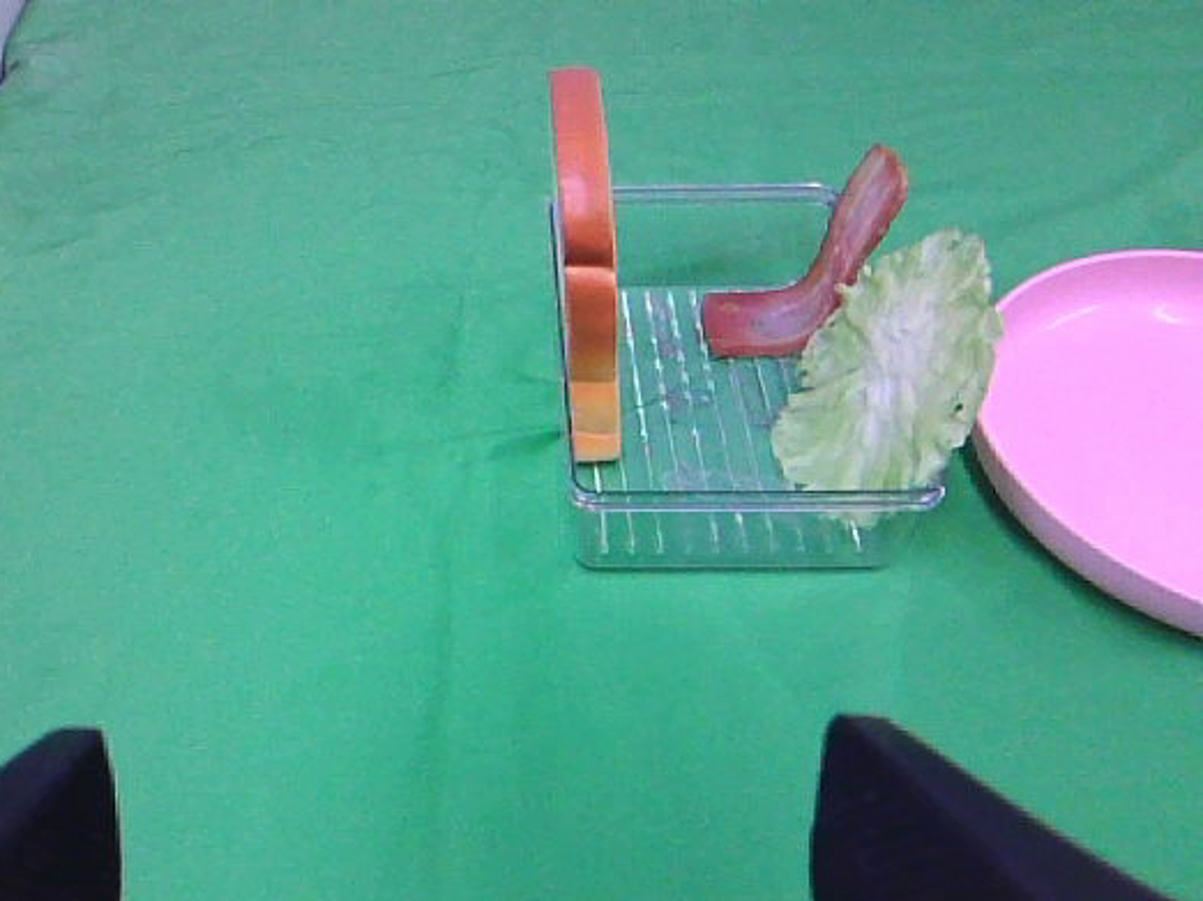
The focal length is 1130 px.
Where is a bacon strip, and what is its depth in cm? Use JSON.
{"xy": [750, 323], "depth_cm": 53.0}
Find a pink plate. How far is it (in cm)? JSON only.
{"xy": [1088, 438], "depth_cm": 47.8}
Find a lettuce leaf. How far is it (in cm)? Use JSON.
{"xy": [897, 367], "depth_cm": 44.1}
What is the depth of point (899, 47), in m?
0.70
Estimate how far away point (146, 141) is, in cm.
64.3
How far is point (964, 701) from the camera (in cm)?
40.5
